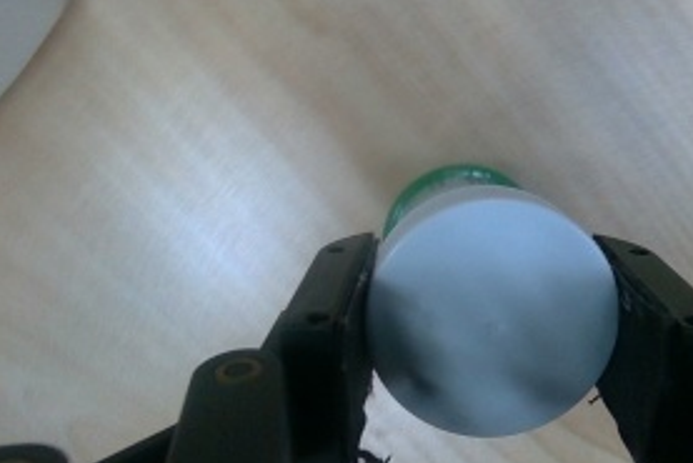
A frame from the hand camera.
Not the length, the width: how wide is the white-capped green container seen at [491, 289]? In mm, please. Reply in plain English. I'd estimate 38mm.
